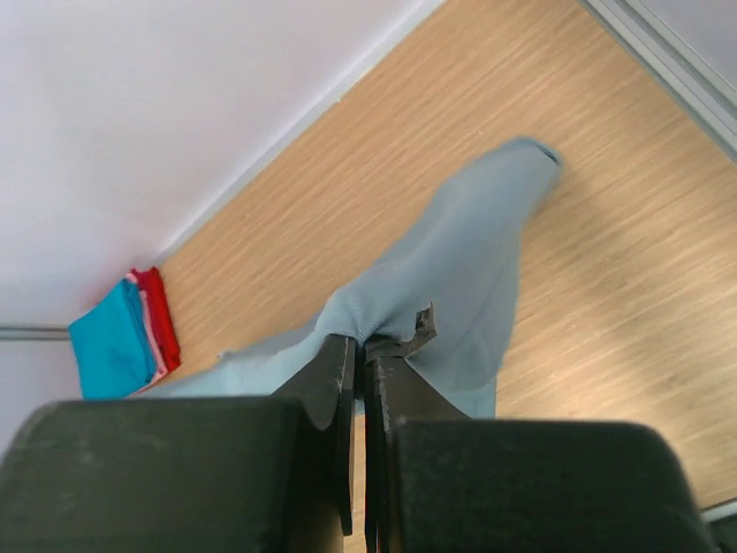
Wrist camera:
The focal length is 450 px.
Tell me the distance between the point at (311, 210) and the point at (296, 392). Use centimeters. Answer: 66.6 centimeters
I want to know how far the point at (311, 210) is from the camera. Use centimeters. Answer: 73.4 centimeters
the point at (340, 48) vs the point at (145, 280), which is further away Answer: the point at (145, 280)
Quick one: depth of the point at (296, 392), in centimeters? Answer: 8.5 centimeters
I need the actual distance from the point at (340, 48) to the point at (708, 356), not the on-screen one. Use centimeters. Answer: 63.0 centimeters
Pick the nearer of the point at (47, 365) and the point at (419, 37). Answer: the point at (419, 37)
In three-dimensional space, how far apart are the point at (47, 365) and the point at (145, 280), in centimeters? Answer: 32.0 centimeters
